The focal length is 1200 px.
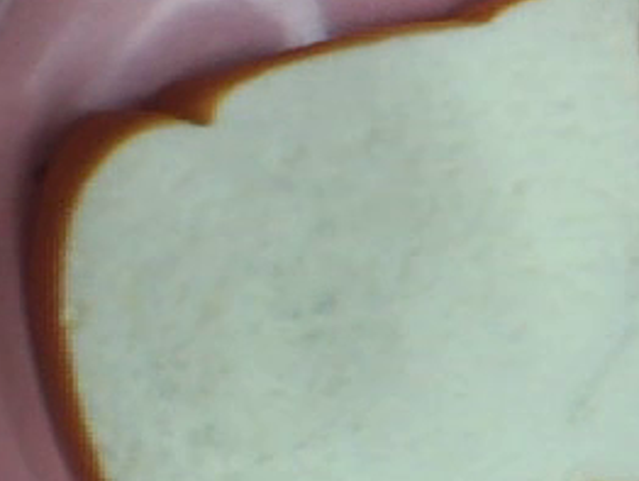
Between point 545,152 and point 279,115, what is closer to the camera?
point 279,115

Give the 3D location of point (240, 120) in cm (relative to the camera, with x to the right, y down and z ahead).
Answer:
(-1.4, -2.1, 20.7)

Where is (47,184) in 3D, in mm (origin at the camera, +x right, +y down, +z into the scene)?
(-46, -10, 204)

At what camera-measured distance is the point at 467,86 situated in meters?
0.223

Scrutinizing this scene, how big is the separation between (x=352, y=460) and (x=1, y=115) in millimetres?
85

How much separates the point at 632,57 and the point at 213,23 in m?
0.086

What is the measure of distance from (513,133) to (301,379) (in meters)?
0.062

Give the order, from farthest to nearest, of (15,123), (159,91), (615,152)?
(615,152)
(159,91)
(15,123)

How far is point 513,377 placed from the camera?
0.231m

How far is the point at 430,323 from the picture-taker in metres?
0.224

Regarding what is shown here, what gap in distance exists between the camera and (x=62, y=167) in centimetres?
20.2

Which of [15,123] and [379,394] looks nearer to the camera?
[15,123]

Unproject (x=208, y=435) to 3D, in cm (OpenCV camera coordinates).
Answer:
(-1.9, 3.3, 20.6)

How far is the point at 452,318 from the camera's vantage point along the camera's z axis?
225 millimetres

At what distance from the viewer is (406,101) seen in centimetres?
21.8

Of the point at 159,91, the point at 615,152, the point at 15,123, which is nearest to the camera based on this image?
the point at 15,123

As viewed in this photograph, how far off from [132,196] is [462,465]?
8.1cm

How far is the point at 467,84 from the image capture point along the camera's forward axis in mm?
223

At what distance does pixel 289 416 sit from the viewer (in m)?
0.212

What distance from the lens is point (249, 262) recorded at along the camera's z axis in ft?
0.685

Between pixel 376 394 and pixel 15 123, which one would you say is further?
pixel 376 394

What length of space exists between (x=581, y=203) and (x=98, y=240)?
0.095 m

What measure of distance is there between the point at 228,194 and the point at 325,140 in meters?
0.021
